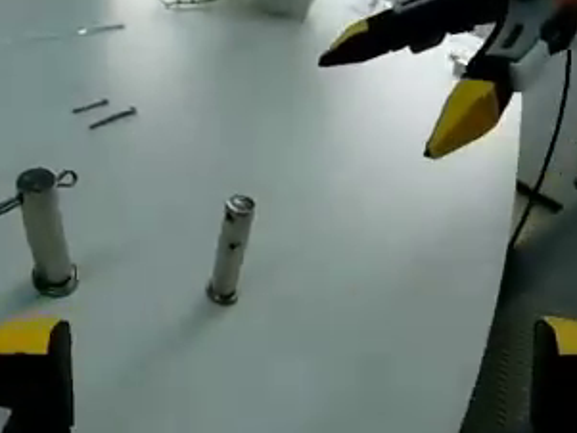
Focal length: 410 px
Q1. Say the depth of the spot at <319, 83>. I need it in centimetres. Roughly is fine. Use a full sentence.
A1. The spot at <319, 83> has a depth from the camera of 52 centimetres.

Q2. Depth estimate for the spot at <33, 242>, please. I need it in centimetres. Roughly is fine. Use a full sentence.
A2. Seen from the camera, the spot at <33, 242> lies at a depth of 16 centimetres.

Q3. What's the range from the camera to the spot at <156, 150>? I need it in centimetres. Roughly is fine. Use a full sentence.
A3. From the viewpoint of this photo, the spot at <156, 150> is 30 centimetres away.

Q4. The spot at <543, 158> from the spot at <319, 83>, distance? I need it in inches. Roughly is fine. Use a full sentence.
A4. The straight-line distance between the spot at <543, 158> and the spot at <319, 83> is 86 inches.

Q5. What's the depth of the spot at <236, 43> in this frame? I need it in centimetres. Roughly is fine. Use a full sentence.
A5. The range from the camera to the spot at <236, 43> is 57 centimetres.

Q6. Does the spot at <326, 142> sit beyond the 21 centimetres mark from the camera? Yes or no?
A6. Yes

